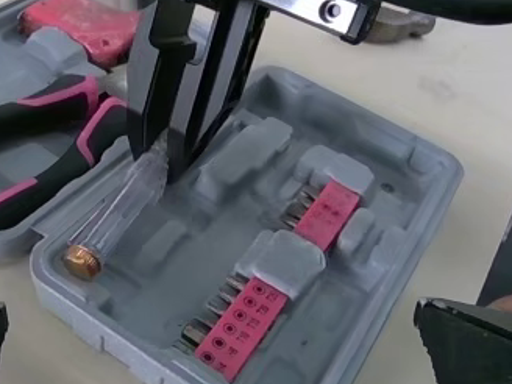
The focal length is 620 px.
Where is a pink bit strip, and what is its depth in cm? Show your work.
Position in the image: (238, 333)
Endpoints: (223, 314), (260, 340)
Size in the image = √((260 - 223)² + (340 - 314)²) = 45 px
Physical size ≈ 1.6 cm
Depth = focal length · physical size / size in the image = 620 · 1.6 / 45 = 22.0 cm
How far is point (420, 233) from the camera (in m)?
0.264
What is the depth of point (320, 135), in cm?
32.2
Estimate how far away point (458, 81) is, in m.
0.404
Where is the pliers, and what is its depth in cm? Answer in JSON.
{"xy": [78, 97], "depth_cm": 28.6}
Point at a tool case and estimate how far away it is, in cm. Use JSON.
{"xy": [294, 136], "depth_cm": 30.5}
